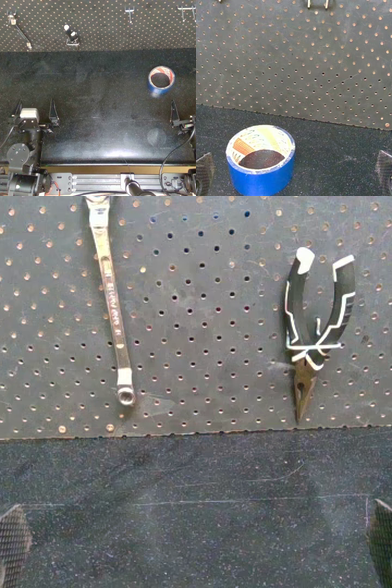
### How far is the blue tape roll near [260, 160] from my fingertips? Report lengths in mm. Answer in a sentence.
Measured at the fingertips, my distance to the blue tape roll near [260, 160] is 197mm.

